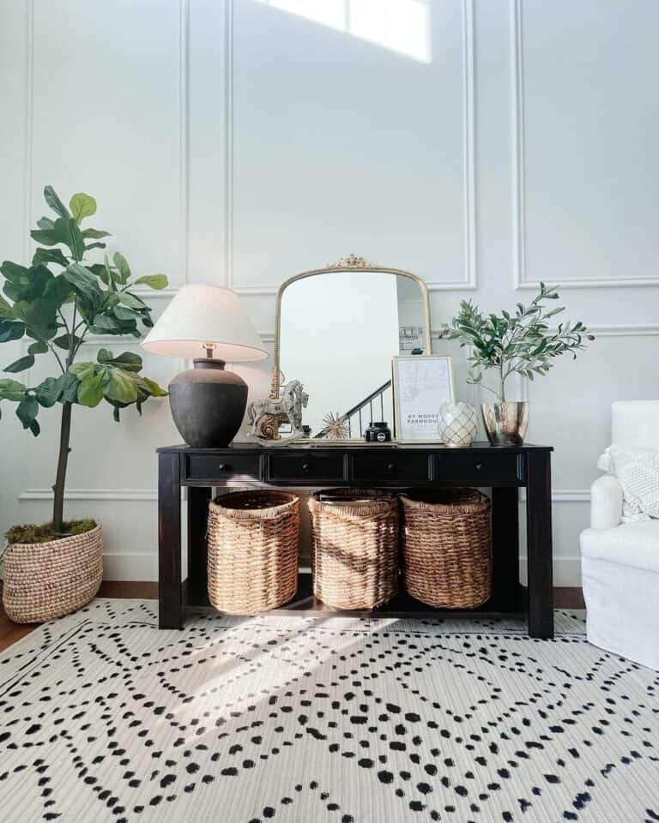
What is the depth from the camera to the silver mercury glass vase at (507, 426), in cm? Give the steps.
Opposite edges: (481, 417), (528, 417)
Physical size across the line of sight ≈ 19.2 cm
Size in the image = 528 − 481 = 47 px
Focal length ≈ 400 px
Depth = focal length × physical size ÷ size in the image = 400 × 19.2 ÷ 47 = 163.4 cm
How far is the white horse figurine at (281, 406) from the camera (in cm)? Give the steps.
Opposite edges: (248, 406), (307, 406)
Physical size across the line of sight ≈ 27.0 cm
Size in the image = 307 − 248 = 59 px
Depth = focal length × physical size ÷ size in the image = 400 × 27.0 ÷ 59 = 183.1 cm
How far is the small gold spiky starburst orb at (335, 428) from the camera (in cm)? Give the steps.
Opposite edges: (316, 434), (350, 434)
Physical size across the line of sight ≈ 16.4 cm
Size in the image = 350 − 316 = 34 px
Depth = focal length × physical size ÷ size in the image = 400 × 16.4 ÷ 34 = 192.9 cm
